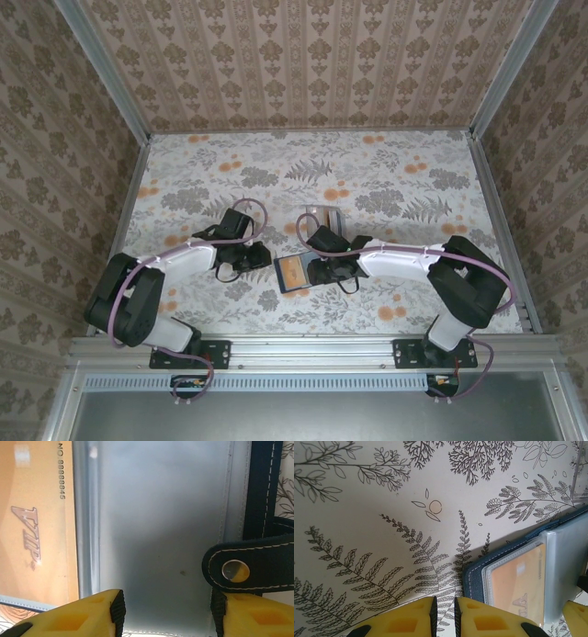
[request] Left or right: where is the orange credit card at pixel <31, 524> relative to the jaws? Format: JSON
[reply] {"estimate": "left"}
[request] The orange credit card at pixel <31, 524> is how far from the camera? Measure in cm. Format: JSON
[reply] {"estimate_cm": 11}
